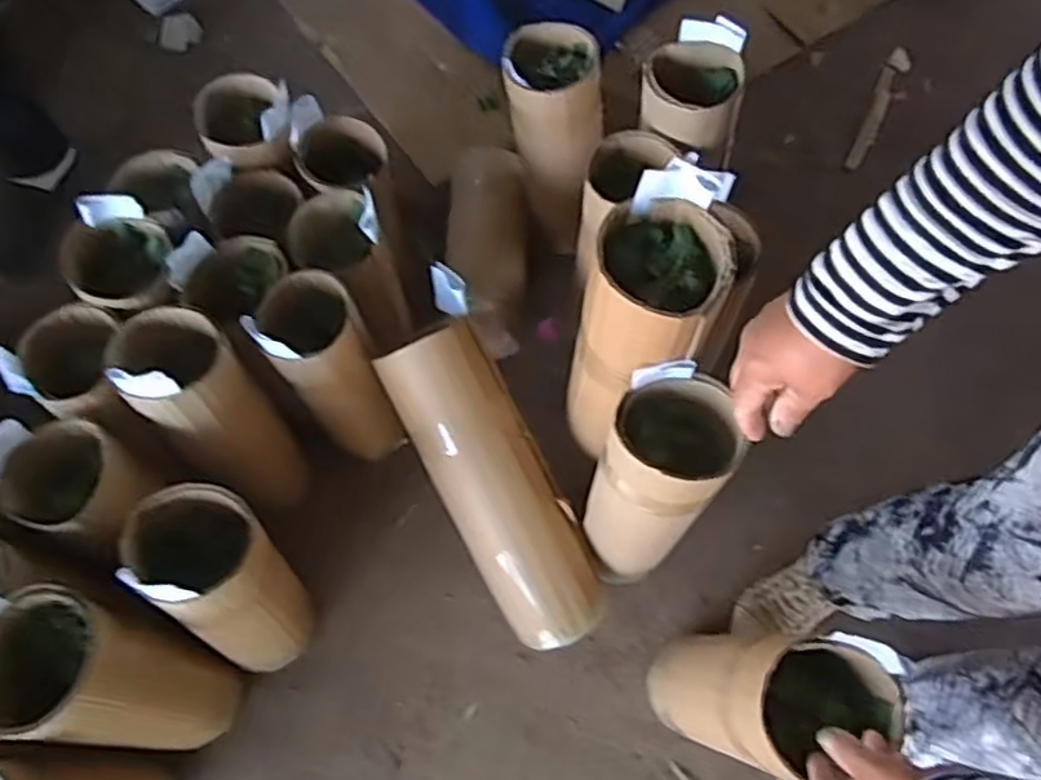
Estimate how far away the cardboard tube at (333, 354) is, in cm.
103.5
